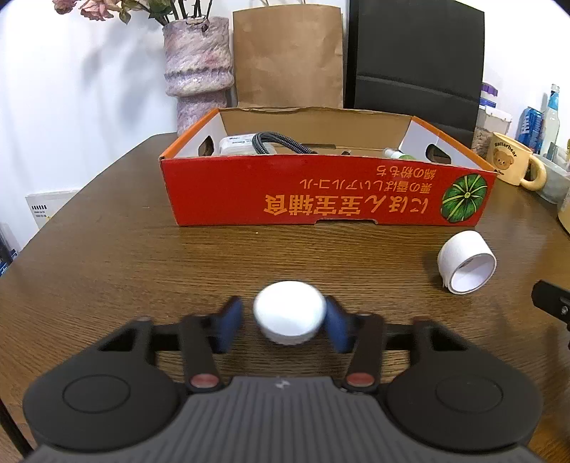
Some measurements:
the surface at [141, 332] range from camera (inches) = 3.2
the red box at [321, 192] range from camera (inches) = 8.7
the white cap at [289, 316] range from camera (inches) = 5.5
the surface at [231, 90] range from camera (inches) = 18.5
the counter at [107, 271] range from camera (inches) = 7.7
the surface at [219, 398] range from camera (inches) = 2.1
